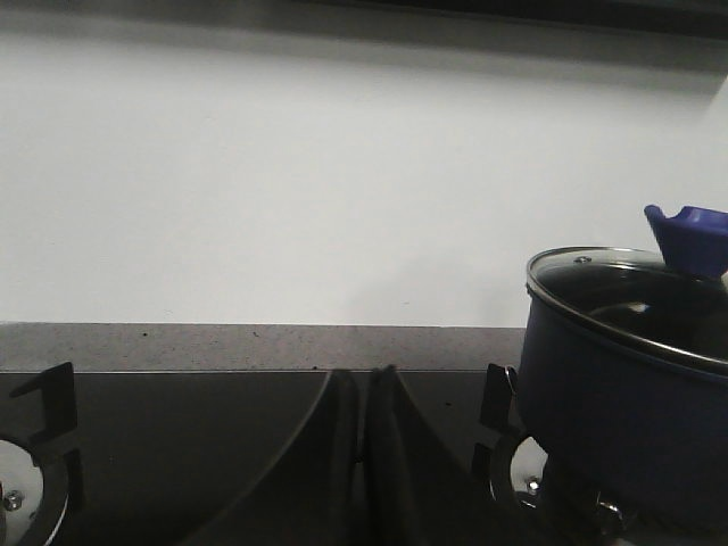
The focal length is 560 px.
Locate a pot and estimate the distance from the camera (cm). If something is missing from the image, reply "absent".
[620, 410], 26.6 centimeters
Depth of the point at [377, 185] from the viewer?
Close to 53.9 centimeters.
